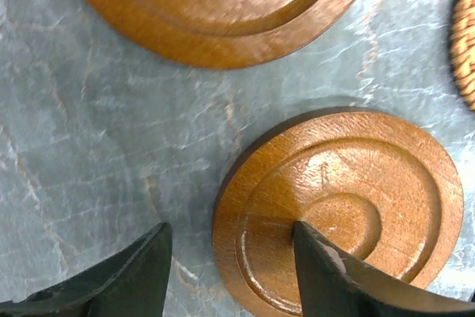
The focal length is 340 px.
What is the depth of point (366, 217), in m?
0.149
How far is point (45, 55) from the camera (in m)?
0.120
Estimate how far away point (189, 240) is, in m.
0.155
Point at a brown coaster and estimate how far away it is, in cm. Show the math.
Location: (345, 171)
Edges: (214, 253), (455, 169)
Apparent size = √((455 - 214)² + (253 - 169)²) = 255 px
Real size ≈ 10.8 cm
Depth = focal length · real size / apparent size = 340 · 10.8 / 255 = 14.4 cm
